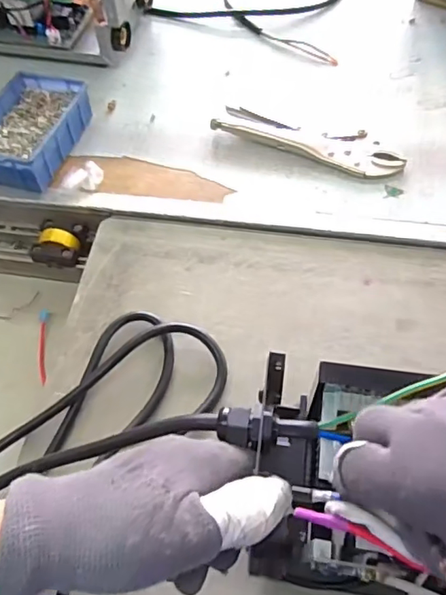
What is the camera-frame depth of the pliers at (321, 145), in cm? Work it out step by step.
Edge pixels: (224, 107), (404, 169)
Actual span across the line of sight ≈ 21.5 cm
Apparent span = √((404 − 224)² + (169 − 107)²) = 190 px
Focal length ≈ 530 px
Distance from the camera = focal length × actual span / apparent span = 530 × 21.5 / 190 = 60.0 cm
